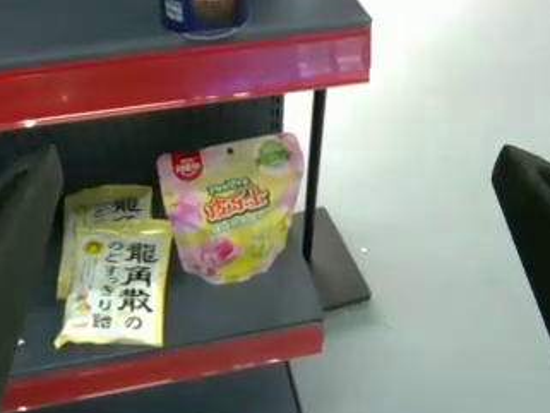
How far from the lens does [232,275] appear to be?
73.8 centimetres

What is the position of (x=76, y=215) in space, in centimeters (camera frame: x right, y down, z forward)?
(-28.3, 1.2, 78.6)

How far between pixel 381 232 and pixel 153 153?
785mm

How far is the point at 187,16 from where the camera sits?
1.178 ft

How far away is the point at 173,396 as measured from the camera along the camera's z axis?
1036 millimetres

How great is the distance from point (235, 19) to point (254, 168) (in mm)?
285

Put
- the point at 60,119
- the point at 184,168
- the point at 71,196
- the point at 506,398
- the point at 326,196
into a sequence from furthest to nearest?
the point at 326,196 → the point at 506,398 → the point at 71,196 → the point at 184,168 → the point at 60,119

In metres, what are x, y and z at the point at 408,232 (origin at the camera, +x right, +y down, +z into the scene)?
(0.333, 0.064, 1.450)

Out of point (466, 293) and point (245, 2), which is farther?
point (466, 293)

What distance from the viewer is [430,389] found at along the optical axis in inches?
46.80

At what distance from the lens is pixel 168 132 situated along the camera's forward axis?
0.790 metres

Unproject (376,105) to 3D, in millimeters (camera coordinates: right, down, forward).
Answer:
(308, -311, 1749)

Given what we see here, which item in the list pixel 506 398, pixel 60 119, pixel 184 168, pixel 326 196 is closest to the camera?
pixel 60 119

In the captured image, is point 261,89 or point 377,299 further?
point 377,299

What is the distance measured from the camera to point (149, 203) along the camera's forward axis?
818 millimetres

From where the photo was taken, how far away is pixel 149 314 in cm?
68.3

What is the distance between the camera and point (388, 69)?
1860 mm

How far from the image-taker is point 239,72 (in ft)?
1.266

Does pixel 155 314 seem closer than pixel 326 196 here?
Yes

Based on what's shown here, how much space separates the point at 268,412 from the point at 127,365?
447 millimetres

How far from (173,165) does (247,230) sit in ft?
0.418

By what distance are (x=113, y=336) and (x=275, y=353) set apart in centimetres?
20.2

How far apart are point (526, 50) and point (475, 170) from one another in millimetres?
655
